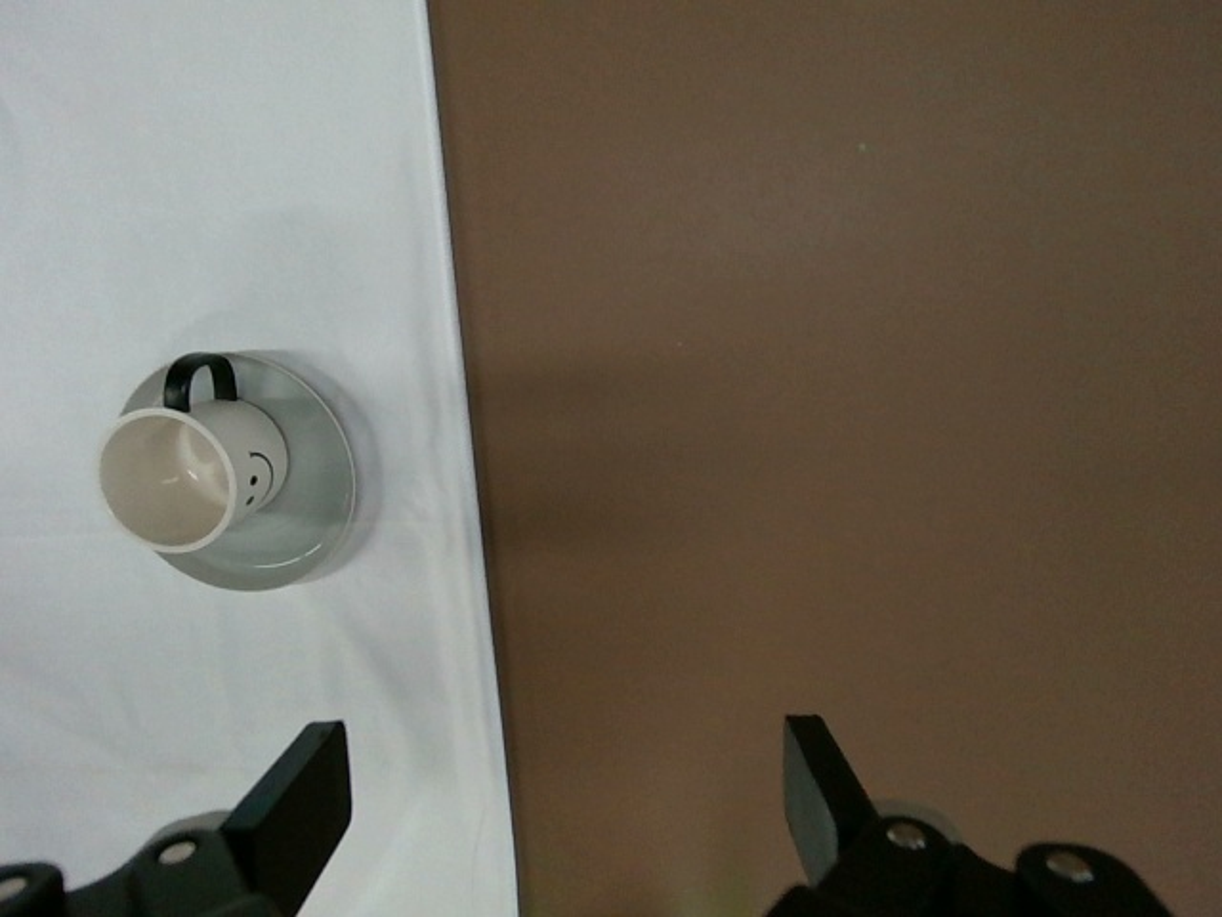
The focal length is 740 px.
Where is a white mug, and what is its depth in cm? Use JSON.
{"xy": [172, 478], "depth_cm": 56.8}
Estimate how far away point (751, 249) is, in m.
0.510
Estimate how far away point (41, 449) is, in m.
0.575
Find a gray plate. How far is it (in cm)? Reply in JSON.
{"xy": [317, 511], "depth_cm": 57.0}
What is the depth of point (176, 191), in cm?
51.9
